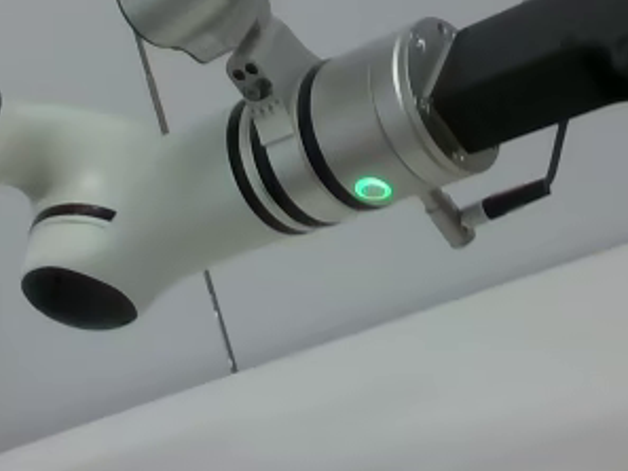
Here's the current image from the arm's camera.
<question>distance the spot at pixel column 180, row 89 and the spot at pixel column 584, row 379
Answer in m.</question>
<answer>around 0.336 m</answer>
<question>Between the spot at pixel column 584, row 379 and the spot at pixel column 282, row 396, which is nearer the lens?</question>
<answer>the spot at pixel column 584, row 379</answer>
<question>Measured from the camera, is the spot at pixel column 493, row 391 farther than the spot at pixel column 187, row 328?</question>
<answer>no</answer>
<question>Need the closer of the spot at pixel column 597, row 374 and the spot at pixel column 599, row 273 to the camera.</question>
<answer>the spot at pixel column 597, row 374</answer>
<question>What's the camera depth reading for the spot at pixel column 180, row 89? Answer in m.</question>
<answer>around 0.859 m</answer>
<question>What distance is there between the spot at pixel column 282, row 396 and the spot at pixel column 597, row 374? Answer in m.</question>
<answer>around 0.202 m</answer>
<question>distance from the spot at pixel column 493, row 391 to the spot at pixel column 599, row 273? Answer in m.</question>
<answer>around 0.203 m</answer>
